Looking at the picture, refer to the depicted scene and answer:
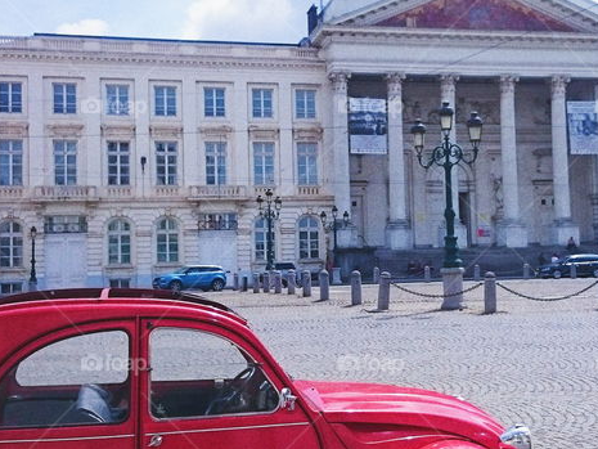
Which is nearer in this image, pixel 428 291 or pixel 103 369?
pixel 103 369

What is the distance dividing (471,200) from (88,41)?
25.5m

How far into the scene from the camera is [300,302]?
32.2 meters

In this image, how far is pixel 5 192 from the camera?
5349 centimetres

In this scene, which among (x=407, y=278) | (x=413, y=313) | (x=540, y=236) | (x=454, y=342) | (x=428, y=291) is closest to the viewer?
(x=454, y=342)

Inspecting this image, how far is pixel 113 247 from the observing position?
5499cm

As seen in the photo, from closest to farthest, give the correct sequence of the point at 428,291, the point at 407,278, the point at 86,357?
the point at 86,357 < the point at 428,291 < the point at 407,278

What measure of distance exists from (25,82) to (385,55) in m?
21.0

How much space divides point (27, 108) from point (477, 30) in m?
27.0

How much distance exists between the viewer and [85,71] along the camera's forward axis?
5540 cm

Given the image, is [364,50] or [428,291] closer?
[428,291]

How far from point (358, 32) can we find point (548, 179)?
1640 cm

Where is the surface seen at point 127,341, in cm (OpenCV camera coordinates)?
(-80, 55, 448)

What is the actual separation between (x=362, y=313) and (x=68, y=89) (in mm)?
34823

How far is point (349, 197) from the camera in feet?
184

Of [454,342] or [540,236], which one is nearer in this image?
[454,342]

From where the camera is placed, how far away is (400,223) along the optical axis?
5522 centimetres

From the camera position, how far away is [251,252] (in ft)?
184

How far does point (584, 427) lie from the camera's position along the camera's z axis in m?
8.73

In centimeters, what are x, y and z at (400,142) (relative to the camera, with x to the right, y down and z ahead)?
(615, -498, 5629)

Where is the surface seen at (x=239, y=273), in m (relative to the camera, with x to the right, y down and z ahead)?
(-3.45, 2.85, 55.63)

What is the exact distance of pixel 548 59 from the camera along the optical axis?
5781cm

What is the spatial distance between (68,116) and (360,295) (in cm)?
3027
